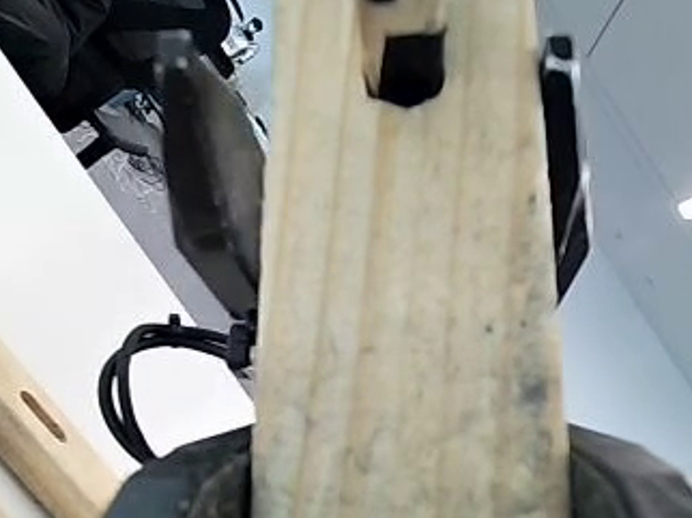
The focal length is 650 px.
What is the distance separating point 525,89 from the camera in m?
0.096

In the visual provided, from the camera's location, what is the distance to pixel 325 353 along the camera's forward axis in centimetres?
8.3

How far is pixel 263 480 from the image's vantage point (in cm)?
7.7

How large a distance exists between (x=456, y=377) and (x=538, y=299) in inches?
0.59

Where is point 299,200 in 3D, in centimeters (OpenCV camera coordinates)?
(-0.6, -0.8, 9.2)

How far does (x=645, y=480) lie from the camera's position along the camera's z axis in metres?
0.066

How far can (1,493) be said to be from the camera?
0.271 metres

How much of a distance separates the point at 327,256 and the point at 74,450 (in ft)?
0.873

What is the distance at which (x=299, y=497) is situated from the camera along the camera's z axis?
7.5 centimetres

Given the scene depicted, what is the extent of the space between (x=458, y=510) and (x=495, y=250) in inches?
1.34

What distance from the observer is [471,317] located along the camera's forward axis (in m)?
0.082

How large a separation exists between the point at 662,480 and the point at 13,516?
277 millimetres

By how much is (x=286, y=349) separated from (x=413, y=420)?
0.062ft

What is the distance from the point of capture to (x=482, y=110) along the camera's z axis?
3.74 inches

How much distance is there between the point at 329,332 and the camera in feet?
0.275

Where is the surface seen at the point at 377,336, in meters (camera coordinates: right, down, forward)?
(0.004, 0.010, 0.082)

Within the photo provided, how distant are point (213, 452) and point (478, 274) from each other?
0.132 feet

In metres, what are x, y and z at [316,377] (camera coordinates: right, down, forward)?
(-0.004, 0.015, 0.082)
